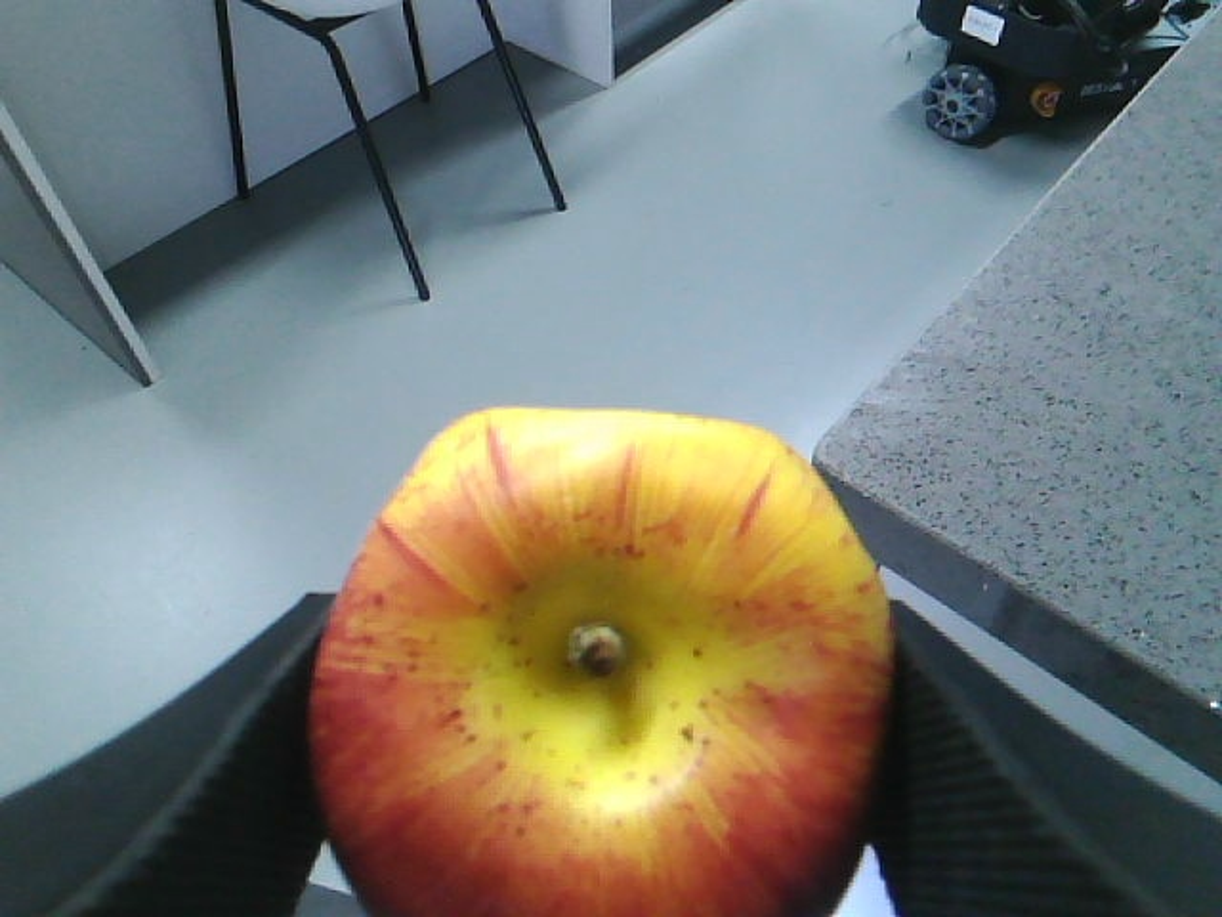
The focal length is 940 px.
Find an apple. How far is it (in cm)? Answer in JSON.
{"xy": [600, 692], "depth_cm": 10.0}
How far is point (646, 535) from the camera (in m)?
0.101
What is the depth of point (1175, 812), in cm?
7.7
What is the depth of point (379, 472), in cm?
146.0
